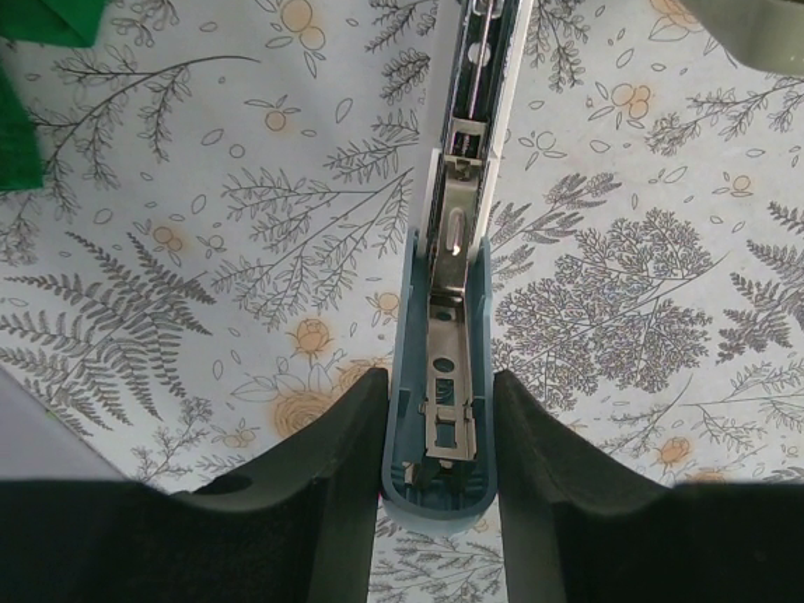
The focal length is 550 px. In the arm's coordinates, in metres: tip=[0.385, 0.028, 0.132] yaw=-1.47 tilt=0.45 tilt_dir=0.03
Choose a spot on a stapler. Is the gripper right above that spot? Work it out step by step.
Stapler: pixel (789, 20)
Going straight down, the gripper lands at: (437, 376)
Error right in the image ≈ 0.078 m
Error up in the image ≈ 0.088 m
Image right, in the arm's axes = (cos(yaw), sin(yaw)) = (cos(-1.47), sin(-1.47)) = (0.101, -0.995)
Image up, in the arm's axes = (-sin(yaw), cos(yaw)) = (0.995, 0.101)
Move = error right × image right + error up × image up = 0.078 × (0.101, -0.995) + 0.088 × (0.995, 0.101) = (0.095, -0.069) m
New position = tip + move = (0.385, 0.028) + (0.095, -0.069) = (0.480, -0.041) m
Distance to move = √(0.095² + (-0.069)²) = 0.117 m
Lined up (within 0.02 m)? 0.117 ≥ 0.02, so no
